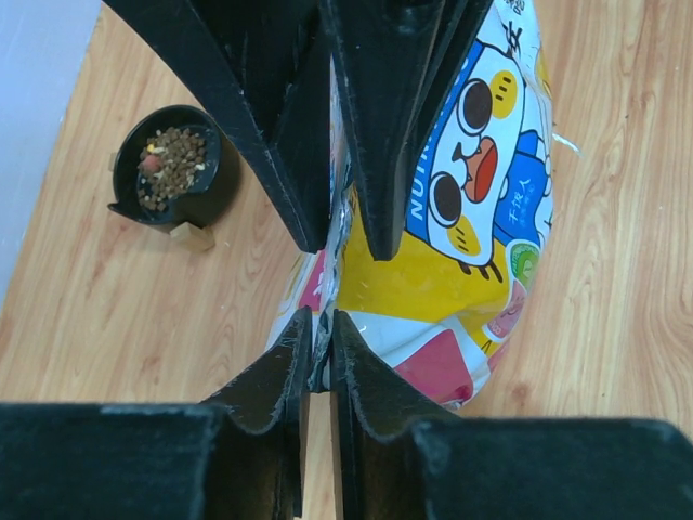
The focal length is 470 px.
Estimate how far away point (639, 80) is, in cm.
38.2
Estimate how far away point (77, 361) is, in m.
0.51
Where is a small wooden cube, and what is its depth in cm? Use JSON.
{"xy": [192, 236], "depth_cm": 44.9}
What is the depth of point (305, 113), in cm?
11.8
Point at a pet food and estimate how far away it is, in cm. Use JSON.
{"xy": [172, 163], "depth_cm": 47.9}
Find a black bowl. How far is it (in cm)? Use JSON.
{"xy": [224, 182], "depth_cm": 45.7}
